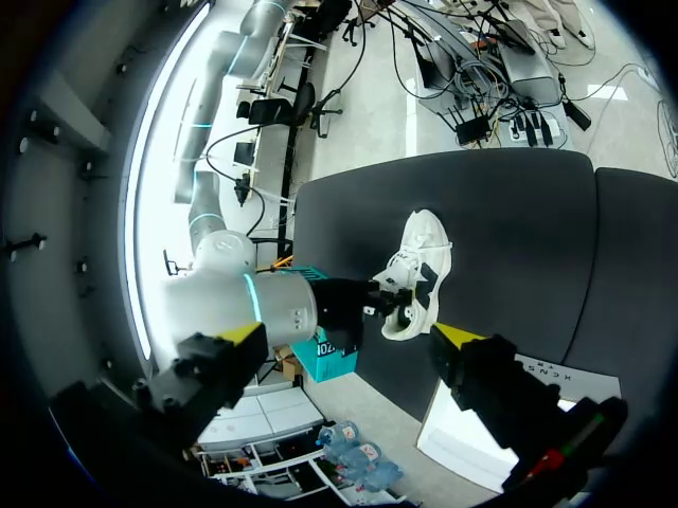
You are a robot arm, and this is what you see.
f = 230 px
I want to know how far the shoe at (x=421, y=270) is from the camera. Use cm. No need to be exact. The depth is 43 centimeters.
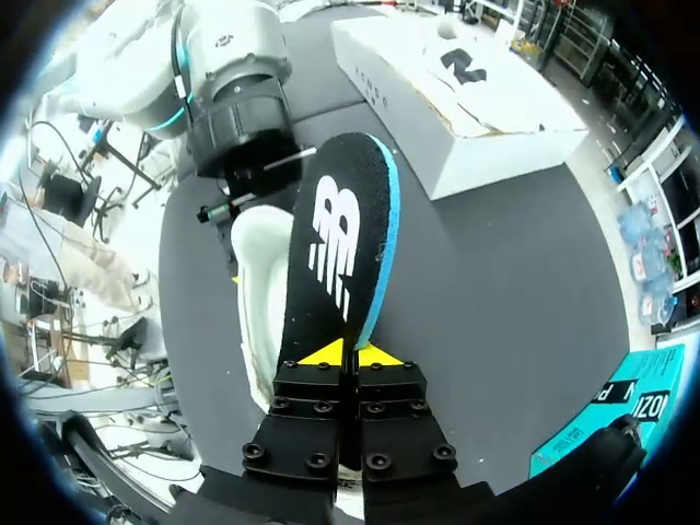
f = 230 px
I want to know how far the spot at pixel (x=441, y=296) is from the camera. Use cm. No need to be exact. The depth is 22 centimeters.
